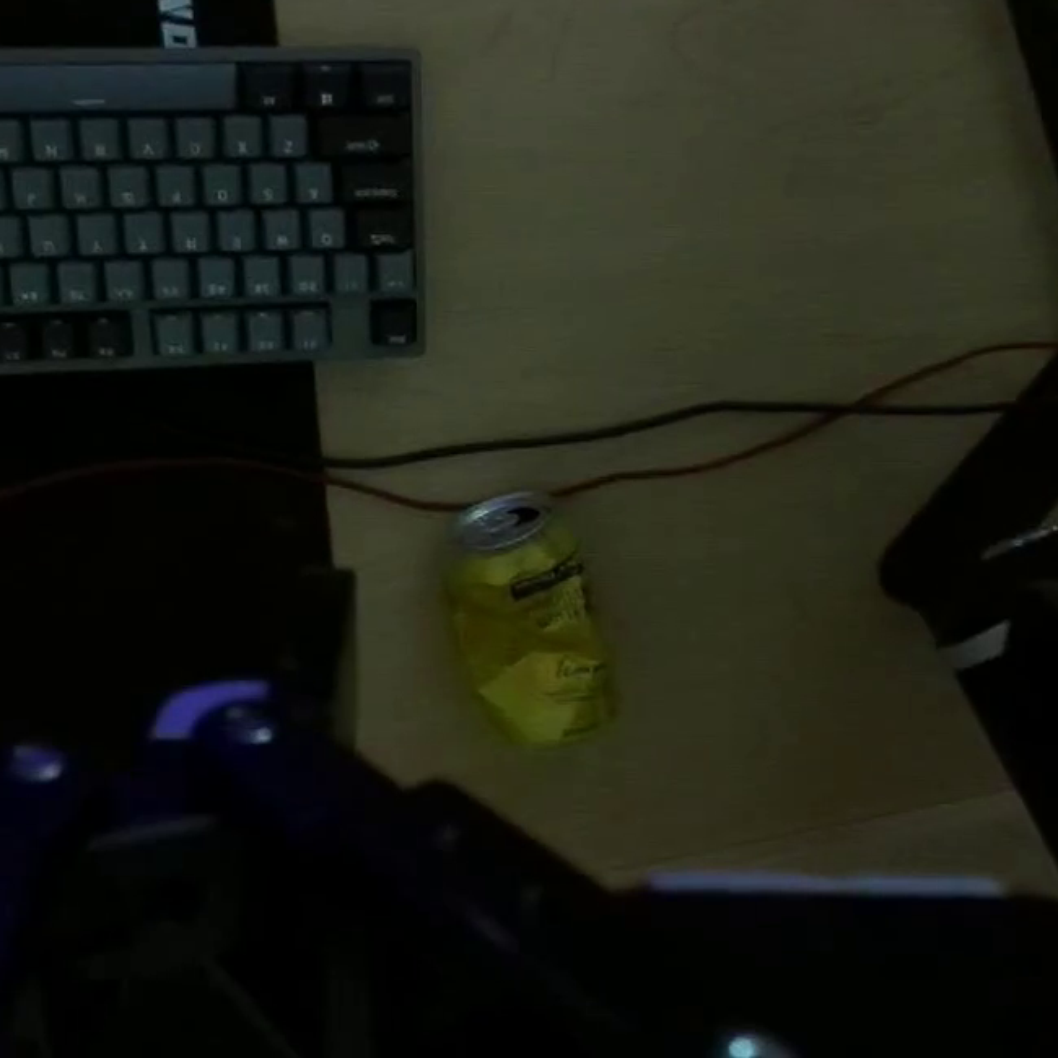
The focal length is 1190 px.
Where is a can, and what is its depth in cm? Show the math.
Position in the image: (536, 629)
Edge pixels: (490, 500), (558, 745)
Size in pixels = sqrt((558 - 490)**2 + (745 - 500)**2) = 254 px
True size ~ 12.6 cm
Depth = focal length * true size / size in pixels = 1190 * 12.6 / 254 = 59.0 cm
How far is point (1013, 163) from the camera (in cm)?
59.3
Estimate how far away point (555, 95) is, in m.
0.539
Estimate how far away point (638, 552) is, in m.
0.623
